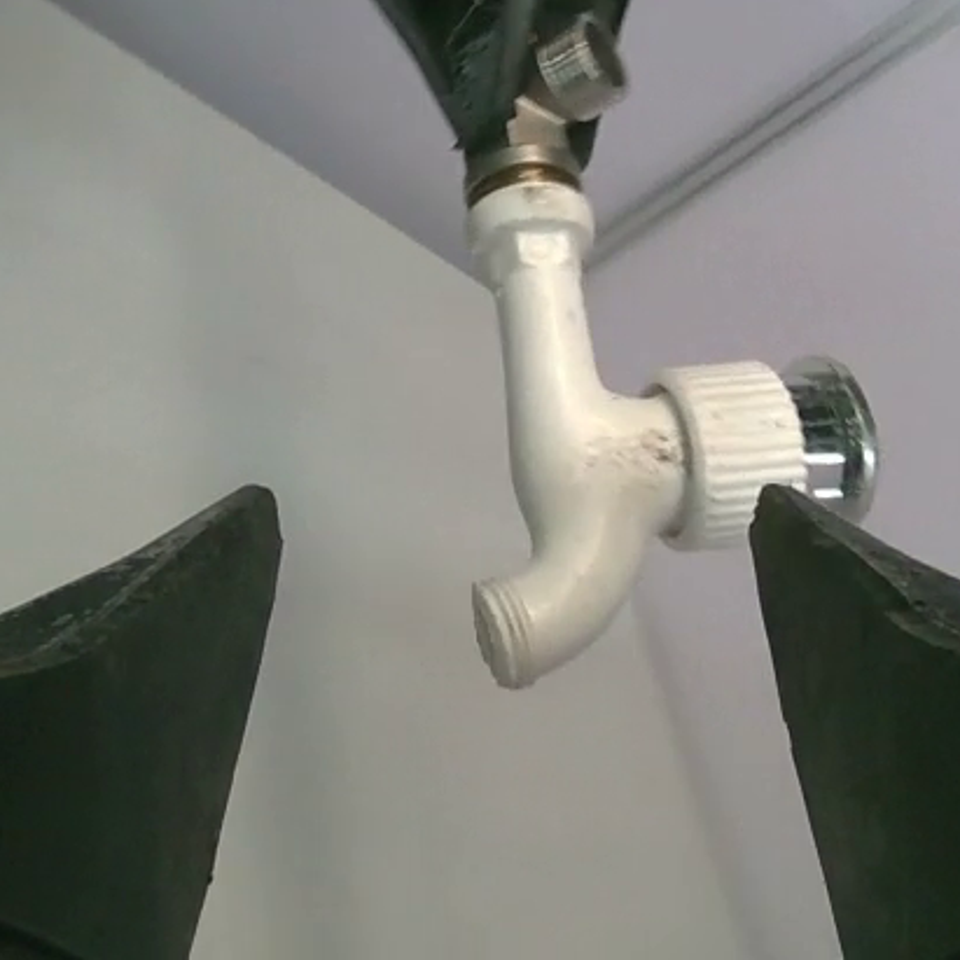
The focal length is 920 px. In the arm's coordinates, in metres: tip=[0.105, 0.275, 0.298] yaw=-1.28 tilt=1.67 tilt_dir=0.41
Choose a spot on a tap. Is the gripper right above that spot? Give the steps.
Tap: at (578, 470)
Going straight down, the gripper lands: left of the picture
Gap right in the picture ≈ 0.019 m
Gap up in the picture ≈ 0.021 m
Picture right, in the arm's axes = (cos(yaw), sin(yaw)) = (cos(-1.28), sin(-1.28)) = (0.287, -0.958)
Picture up, in the arm's axes = (-sin(yaw), cos(yaw)) = (0.958, 0.287)
Move = gap right × picture right + gap up × picture up = 0.019 × (0.287, -0.958) + 0.021 × (0.958, 0.287) = (0.026, -0.012) m
New position = tip + move = (0.105, 0.275) + (0.026, -0.012) = (0.131, 0.263) m
Length of the move = √(0.026² + (-0.012)²) = 0.029 m
Lined up (within 0.02 m)? 0.029 ≥ 0.02, so no
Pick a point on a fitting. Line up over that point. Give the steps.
Fitting: at (554, 96)
Going straight down, the gripper lands: left of the picture
Gap right in the picture ≈ -0.016 m (as if seen from straight overhead; perspective puts the point's pixel right of the landing spot)
Gap up in the picture ≈ 0.092 m
Picture right, in the arm's axes = (cos(yaw), sin(yaw)) = (cos(-1.28), sin(-1.28)) = (0.287, -0.958)
Picture up, in the arm's axes = (-sin(yaw), cos(yaw)) = (0.958, 0.287)
Move = gap right × picture right + gap up × picture up = -0.016 × (0.287, -0.958) + 0.092 × (0.958, 0.287) = (0.084, 0.042) m
New position = tip + move = (0.105, 0.275) + (0.084, 0.042) = (0.189, 0.317) m
Length of the move = √(0.084² + 0.042²) = 0.094 m
Lined up to begin with (within 0.02 m)? 0.094 ≥ 0.02, so no
